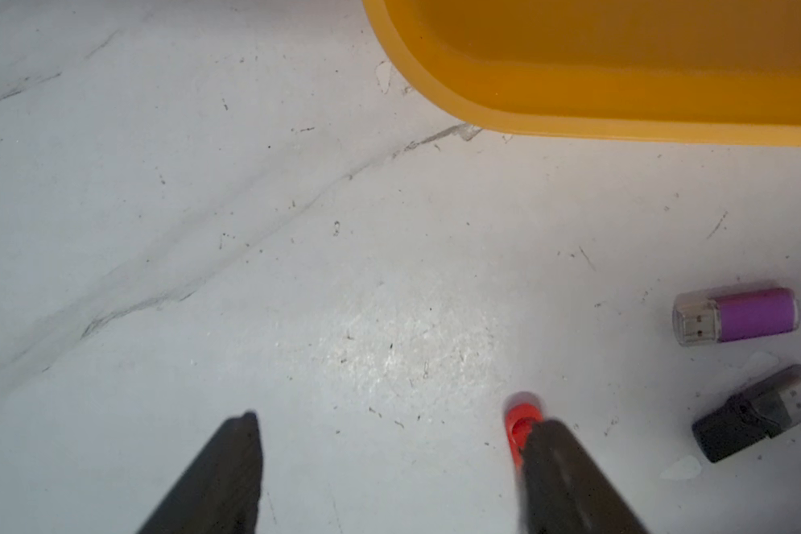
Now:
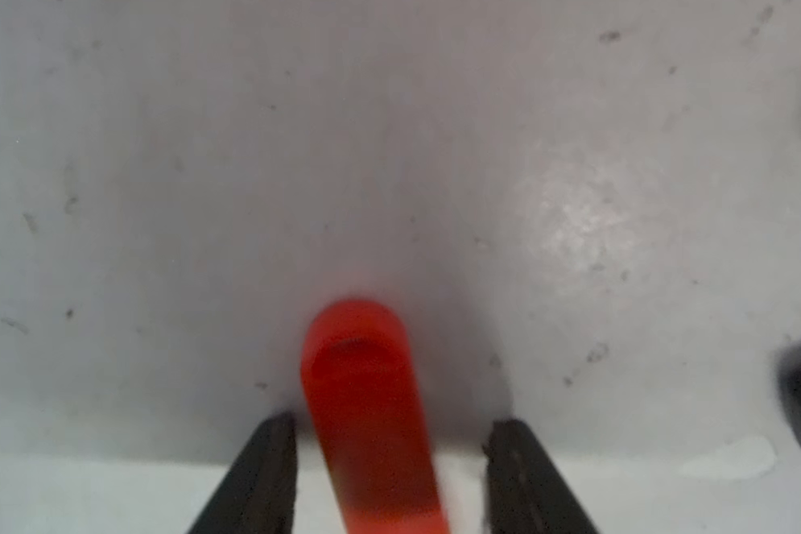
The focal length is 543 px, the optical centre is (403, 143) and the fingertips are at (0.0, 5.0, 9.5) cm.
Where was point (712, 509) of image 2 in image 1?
[680, 496]
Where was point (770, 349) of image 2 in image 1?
[682, 414]
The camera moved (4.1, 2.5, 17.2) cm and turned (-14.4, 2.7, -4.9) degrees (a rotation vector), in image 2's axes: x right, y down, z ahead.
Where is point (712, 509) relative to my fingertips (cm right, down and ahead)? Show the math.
In image 1: (680, 496)
Lens distortion: small, but non-square pixels can throw off triangulation
Depth ≈ 10.6 cm
Right of the camera ≈ 6.1 cm
Down from the camera ≈ 6.7 cm
From the fingertips = (right, down, depth) - fingertips = (6.1, 6.7, 10.6) - (0.0, 5.0, 9.5) = (6.1, 1.7, 1.1) cm
Would closing now pinch that exact spot? no
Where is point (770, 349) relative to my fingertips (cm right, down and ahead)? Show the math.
In image 1: (682, 414)
Lens distortion: small
Without the rotation = (682, 414) rotated by (14.4, -2.7, 4.9) degrees = (612, 275)
Disparity in x = 612 - 770 = -158 px
Pixels from centre = 612 - 403 = 209 px
Depth = (focal length * move right - pixels from centre * move ahead) / disparity = (543 * 4.1 - 209 * 17.2) / (-158) = (2226.3 - 3594.8) / (-158) = -1368.5 / (-158) = 8.7 cm
Right of the camera ≈ 5.9 cm
Down from the camera ≈ 3.1 cm
From the fingertips = (right, down, depth) - fingertips = (5.9, 3.1, 8.7) - (0.0, 5.0, 9.5) = (5.9, -1.9, -0.8) cm
Would closing now pinch that exact spot? no
